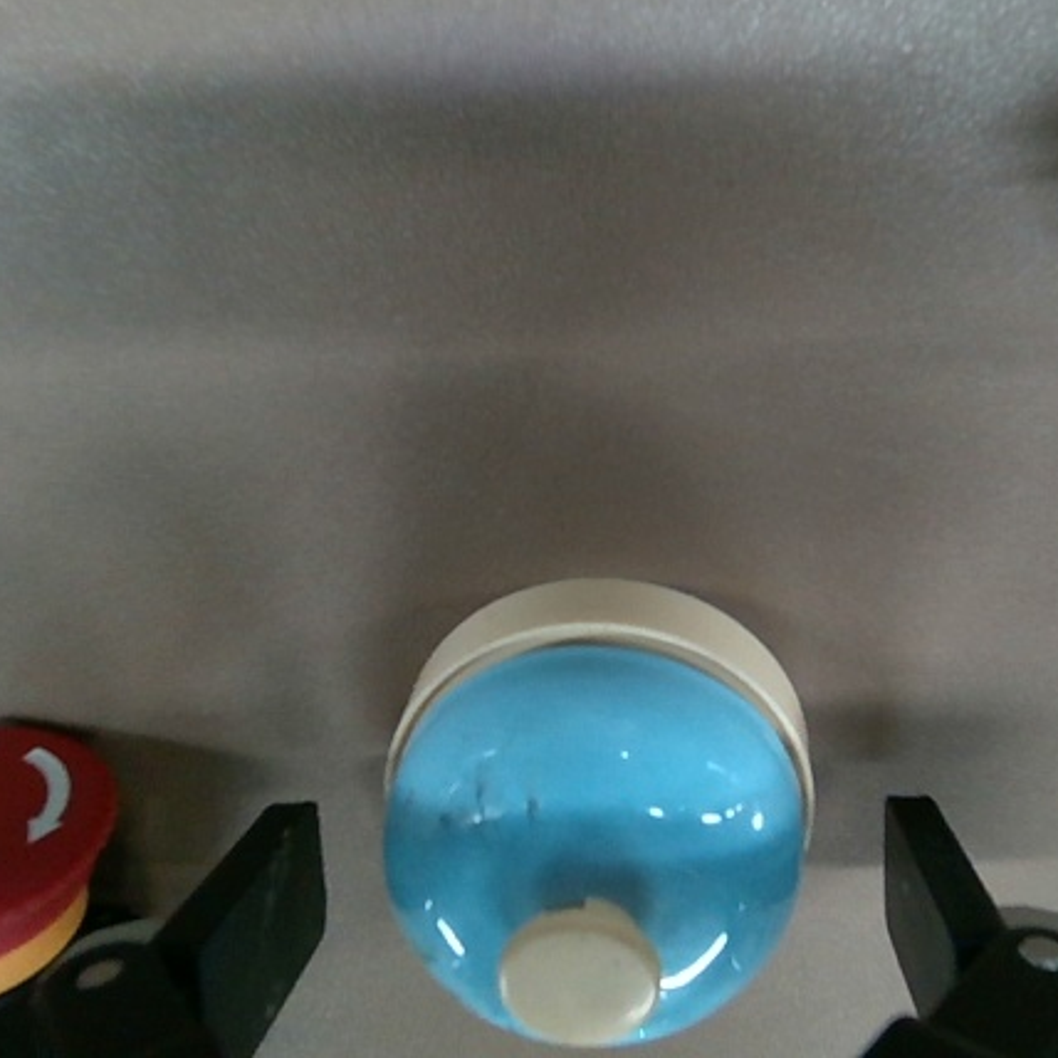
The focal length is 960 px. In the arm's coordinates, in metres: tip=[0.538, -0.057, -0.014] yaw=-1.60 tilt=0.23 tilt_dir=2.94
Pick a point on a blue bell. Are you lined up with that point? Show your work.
Blue bell: at (599, 836)
Spot straight below the gripper: (602, 816)
Offset right in the picture ≈ 0.004 m
Offset up in the picture ≈ 0.029 m (measured in the arm's xy plane; from this camera angle, the point appears below the landing spot)
Picture right, in the arm's axes = (cos(yaw), sin(yaw)) = (cos(-1.60), sin(-1.60)) = (-0.029, -1.000)
Picture up, in the arm's axes = (-sin(yaw), cos(yaw)) = (1.000, -0.029)
Move = offset right * picture right + offset up * picture up = 0.004 * (-0.029, -1.000) + 0.029 * (1.000, -0.029) = (0.029, -0.005) m
Goal = tip + move = (0.538, -0.057) + (0.029, -0.005) = (0.567, -0.062) m
Length of the move = sqrt(0.029^2 + (-0.005)^2) = 0.029 m
Lined up (within 0.02 m)? 0.029 >= 0.02, so no
